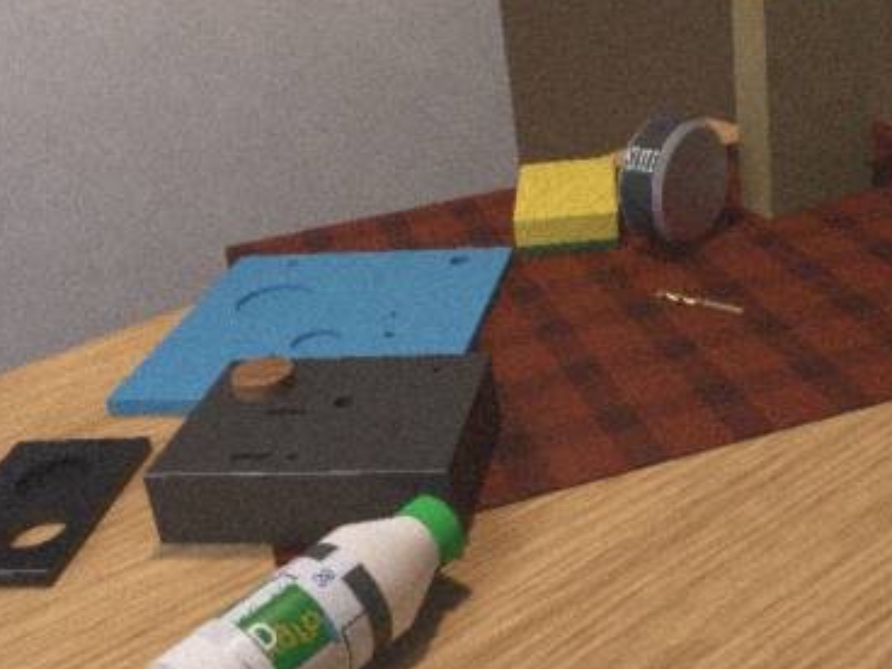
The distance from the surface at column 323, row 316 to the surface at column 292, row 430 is 7.4in.
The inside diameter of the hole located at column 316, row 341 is 1.2in.
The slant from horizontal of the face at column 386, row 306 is 0 deg.
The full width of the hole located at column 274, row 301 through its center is 2.0in.
